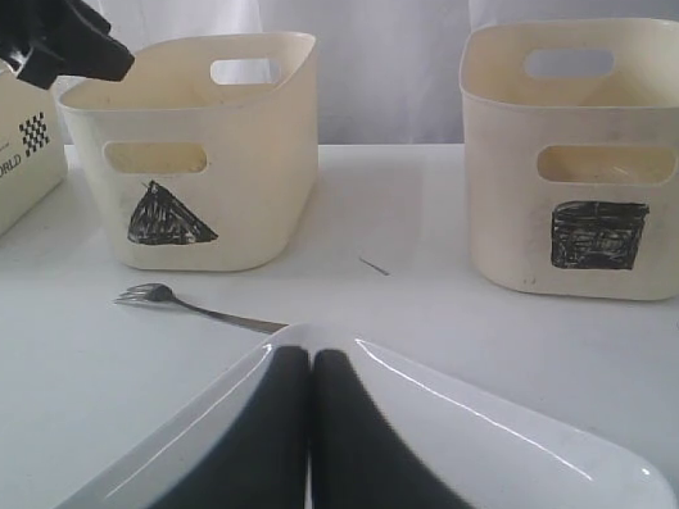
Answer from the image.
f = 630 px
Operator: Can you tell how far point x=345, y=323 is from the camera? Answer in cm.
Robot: Roughly 46.9 centimeters.
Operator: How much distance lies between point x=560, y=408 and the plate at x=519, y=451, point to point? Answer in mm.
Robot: I get 60 millimeters.
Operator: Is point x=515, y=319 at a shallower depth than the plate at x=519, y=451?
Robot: No.
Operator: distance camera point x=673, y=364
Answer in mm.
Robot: 414 millimeters.
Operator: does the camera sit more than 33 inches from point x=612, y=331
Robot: No.
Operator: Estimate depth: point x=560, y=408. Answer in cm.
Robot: Roughly 38.7 centimeters from the viewpoint.
